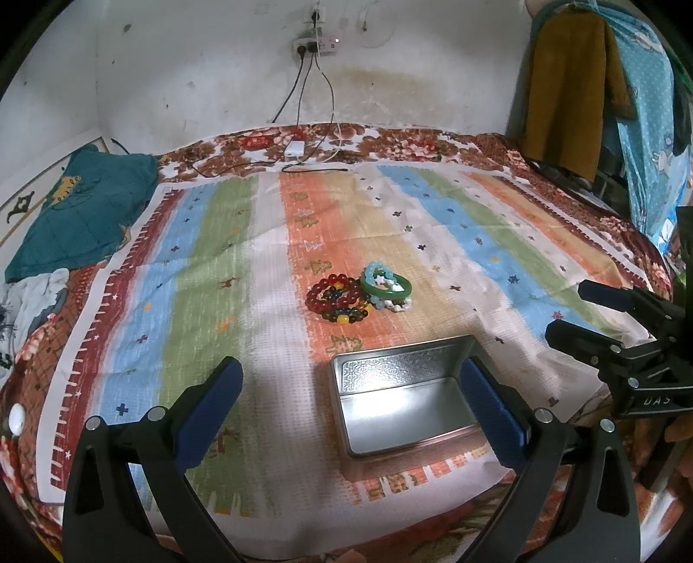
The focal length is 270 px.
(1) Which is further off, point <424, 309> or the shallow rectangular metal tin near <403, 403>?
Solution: Point <424, 309> is farther.
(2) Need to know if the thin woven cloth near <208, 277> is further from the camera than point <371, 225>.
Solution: No
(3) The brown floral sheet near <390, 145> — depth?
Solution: I'd say 0.929 meters.
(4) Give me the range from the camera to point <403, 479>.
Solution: Somewhere near 0.182 meters.
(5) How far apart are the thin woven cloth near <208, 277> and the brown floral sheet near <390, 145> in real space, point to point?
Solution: Somewhere around 0.859 meters.
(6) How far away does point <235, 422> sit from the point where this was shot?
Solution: Close to 0.207 meters.
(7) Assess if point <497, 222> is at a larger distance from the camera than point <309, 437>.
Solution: Yes
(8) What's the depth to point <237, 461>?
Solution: 0.177 meters, roughly.
